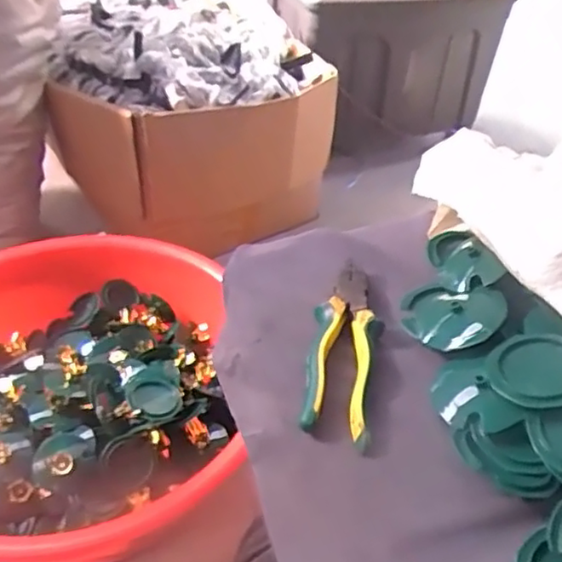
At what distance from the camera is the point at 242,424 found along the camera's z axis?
1.763 feet

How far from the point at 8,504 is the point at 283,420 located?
1.685 feet

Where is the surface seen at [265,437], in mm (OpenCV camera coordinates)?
(-13, 128, 506)

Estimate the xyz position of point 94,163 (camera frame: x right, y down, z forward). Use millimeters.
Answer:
(-372, -235, 1247)

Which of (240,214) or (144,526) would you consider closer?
(144,526)

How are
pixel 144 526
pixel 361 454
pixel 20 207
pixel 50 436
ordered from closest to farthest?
pixel 361 454
pixel 144 526
pixel 50 436
pixel 20 207

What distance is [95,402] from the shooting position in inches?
34.90

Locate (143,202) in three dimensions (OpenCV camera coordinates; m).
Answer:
(-0.275, -0.158, 1.252)

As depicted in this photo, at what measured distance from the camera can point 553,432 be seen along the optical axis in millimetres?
437

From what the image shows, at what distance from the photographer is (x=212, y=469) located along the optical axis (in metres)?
0.79

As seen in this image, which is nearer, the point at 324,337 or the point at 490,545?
the point at 490,545

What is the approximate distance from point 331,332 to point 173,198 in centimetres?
79.3

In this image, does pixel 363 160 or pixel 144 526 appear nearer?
pixel 144 526

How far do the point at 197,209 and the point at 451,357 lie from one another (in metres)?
0.85

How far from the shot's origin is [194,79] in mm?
1140

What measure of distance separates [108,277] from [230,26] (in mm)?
708

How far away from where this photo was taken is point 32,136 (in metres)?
1.21

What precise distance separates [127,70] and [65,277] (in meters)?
0.40

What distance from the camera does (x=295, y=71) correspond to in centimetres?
128.6

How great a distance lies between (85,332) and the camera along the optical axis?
1.09m

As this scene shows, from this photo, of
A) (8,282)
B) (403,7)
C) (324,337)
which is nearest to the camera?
(324,337)

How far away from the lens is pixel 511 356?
486 millimetres
